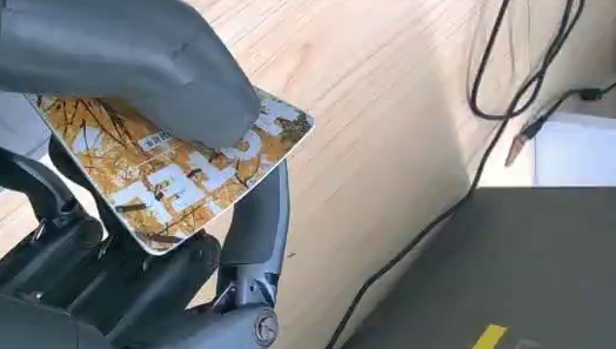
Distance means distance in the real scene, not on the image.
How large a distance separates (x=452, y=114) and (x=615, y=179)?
0.670 feet

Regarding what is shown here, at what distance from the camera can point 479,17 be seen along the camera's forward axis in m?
0.423

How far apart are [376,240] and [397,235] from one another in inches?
1.05

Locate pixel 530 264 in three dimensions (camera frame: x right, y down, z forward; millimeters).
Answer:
(152, 63, 369)

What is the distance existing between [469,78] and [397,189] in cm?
11.2

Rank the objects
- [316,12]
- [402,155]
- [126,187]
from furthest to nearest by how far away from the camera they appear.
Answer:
[402,155], [316,12], [126,187]

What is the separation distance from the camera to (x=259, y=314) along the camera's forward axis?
0.128 m

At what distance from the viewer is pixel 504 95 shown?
1.605 feet

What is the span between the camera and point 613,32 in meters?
0.630

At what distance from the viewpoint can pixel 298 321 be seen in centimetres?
36.2

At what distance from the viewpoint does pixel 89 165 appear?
10.9cm

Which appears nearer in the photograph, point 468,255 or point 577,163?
point 468,255

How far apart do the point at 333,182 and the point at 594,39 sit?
0.409m

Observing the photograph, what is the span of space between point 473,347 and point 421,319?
51 millimetres

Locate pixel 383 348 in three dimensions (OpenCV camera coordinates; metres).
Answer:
(0.055, 0.128, 0.374)

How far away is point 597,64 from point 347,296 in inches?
16.99

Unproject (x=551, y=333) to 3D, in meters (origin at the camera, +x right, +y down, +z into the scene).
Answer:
(0.143, 0.095, 0.314)

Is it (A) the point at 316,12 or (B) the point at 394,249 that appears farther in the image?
(B) the point at 394,249

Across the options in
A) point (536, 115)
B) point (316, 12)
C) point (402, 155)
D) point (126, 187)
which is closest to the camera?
point (126, 187)

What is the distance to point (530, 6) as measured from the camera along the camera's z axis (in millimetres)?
474

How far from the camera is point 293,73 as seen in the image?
0.300 m

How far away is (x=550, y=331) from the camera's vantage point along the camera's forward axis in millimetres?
316
